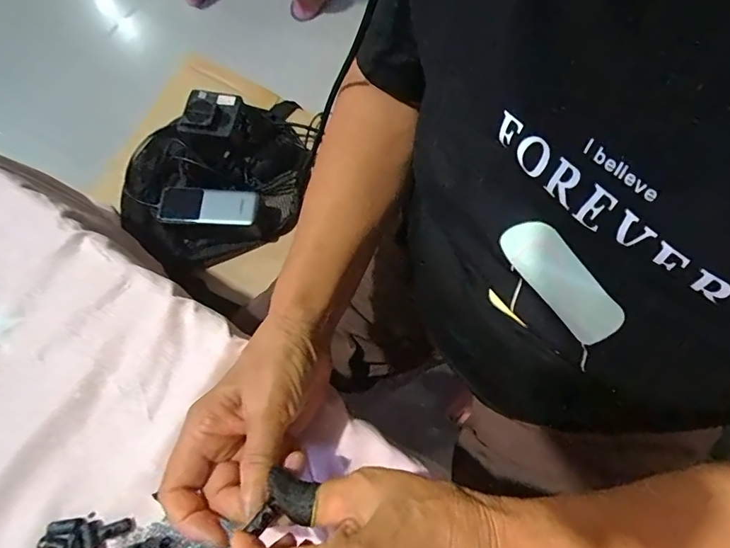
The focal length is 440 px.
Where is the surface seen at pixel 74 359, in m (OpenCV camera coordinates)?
(-0.217, 0.064, 0.349)

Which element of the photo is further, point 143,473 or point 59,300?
point 59,300

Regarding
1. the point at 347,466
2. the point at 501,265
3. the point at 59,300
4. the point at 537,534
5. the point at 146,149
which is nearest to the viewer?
the point at 537,534

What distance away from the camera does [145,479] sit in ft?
1.057

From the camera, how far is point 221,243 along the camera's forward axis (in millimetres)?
631

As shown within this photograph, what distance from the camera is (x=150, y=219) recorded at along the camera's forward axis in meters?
0.612

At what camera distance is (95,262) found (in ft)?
1.210

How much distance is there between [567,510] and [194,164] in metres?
0.593

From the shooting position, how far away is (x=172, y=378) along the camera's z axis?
33.9cm

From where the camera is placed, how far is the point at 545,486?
1.362ft

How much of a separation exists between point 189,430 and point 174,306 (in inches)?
4.65

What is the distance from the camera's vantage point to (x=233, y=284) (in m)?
0.642

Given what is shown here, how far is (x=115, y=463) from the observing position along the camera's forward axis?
0.327 meters

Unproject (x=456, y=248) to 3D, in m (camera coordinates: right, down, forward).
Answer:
(0.063, -0.018, 0.291)

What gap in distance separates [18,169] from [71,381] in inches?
8.83

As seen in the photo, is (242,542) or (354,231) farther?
(354,231)

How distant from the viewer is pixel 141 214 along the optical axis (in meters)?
0.618

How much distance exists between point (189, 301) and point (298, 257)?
0.343 feet

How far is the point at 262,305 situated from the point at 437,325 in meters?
0.225

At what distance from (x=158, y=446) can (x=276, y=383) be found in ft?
0.412

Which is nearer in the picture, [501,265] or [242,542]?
[242,542]

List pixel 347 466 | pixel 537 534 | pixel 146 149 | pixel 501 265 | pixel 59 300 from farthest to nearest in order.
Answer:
1. pixel 146 149
2. pixel 59 300
3. pixel 347 466
4. pixel 501 265
5. pixel 537 534

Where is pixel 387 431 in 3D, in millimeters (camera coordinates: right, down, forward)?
(45, 299, 828)
